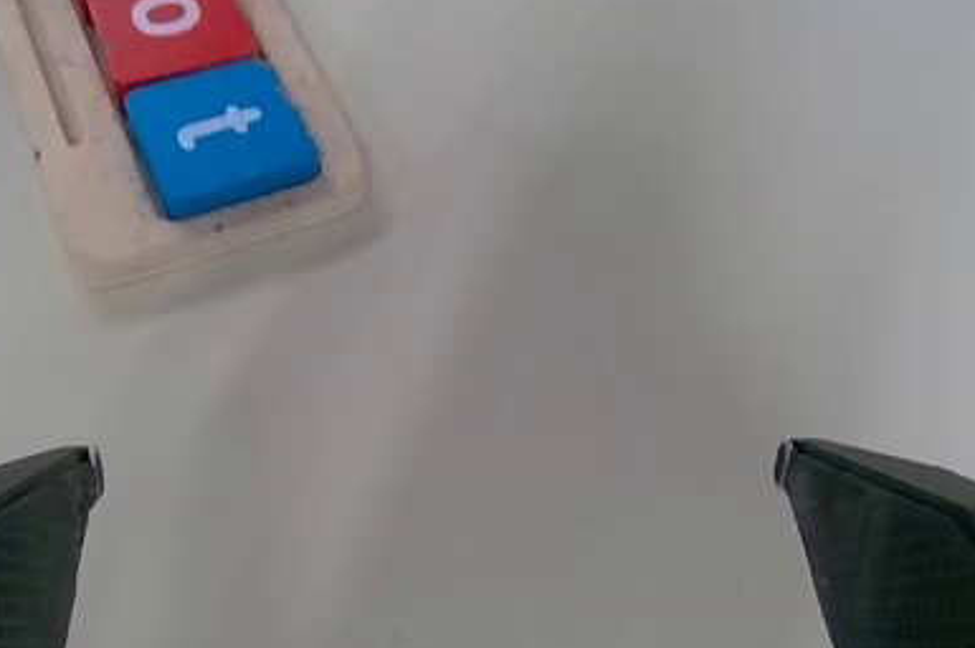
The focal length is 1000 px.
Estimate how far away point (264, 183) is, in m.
0.186
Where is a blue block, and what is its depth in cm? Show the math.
Position in the image: (224, 140)
Endpoints: (144, 160), (298, 111)
Span in the image = √((298 - 144)² + (160 - 111)²) = 162 px
True span ≈ 3.1 cm
Distance from the camera = focal length × true span / span in the image = 1000 × 3.1 / 162 = 19.1 cm
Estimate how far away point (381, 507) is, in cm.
16.9
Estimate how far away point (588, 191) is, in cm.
20.1
